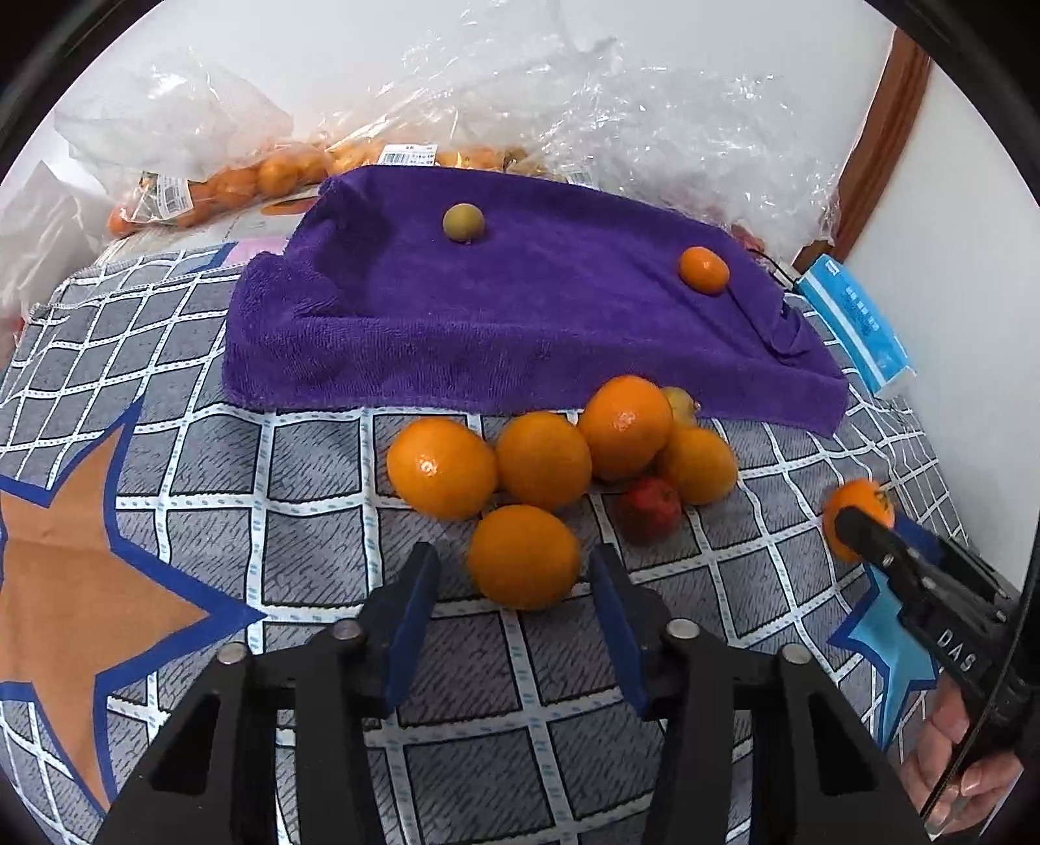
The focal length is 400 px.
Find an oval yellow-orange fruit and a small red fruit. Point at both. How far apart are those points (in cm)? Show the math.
Oval yellow-orange fruit: pixel (699, 465), depth: about 14.3 cm
Small red fruit: pixel (649, 509), depth: about 13.5 cm
Gap across the image: about 2.9 cm
Depth gap = 14.3 - 13.5 = 0.8 cm
Total distance = sqrt(gap across the image^2 + depth gap^2) = sqrt(2.9^2 + 0.8^2) = 3.0 cm
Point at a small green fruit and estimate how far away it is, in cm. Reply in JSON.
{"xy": [464, 221], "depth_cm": 22.1}
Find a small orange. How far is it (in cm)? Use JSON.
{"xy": [702, 270], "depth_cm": 25.5}
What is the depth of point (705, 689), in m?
0.056
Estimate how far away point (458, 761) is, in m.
0.086
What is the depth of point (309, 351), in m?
0.124
